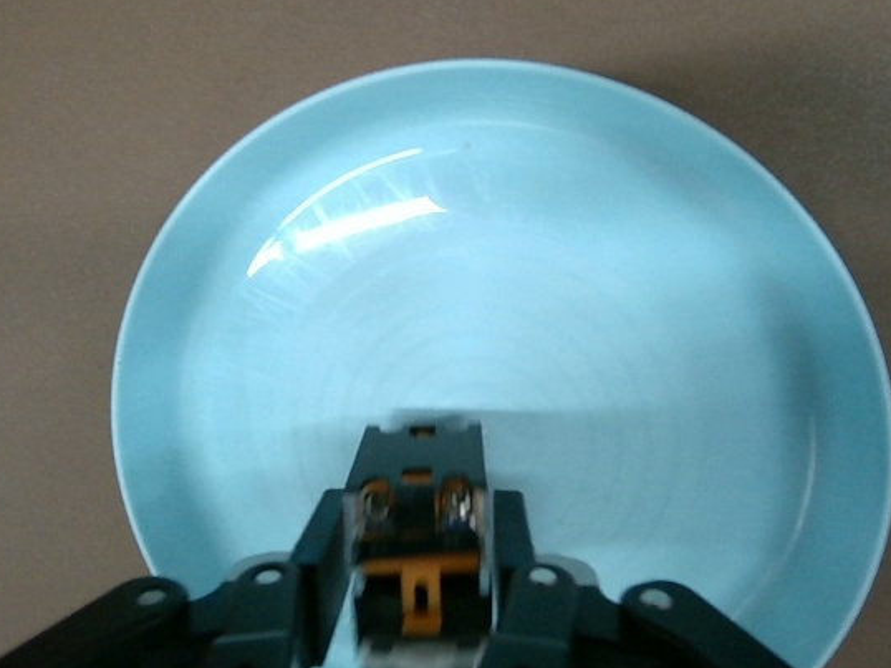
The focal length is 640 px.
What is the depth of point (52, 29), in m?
0.167
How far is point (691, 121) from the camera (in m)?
0.130
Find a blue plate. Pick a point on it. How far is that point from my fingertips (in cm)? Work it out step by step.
Where the fingertips would meet: at (420, 550), depth ≈ 16.4 cm
Blue plate: at (524, 249), depth ≈ 15.2 cm
Forward = object depth − fingertip depth = 15.2 − 16.4 = -1.2 cm
Right of the fingertips ≈ 2.5 cm
Down from the fingertips ≈ -7.6 cm
Total distance = √(forward² + right² + down²) = √((-1.2)² + 2.5² + (-7.6)²) = 8.1 cm
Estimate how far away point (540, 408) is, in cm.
16.0
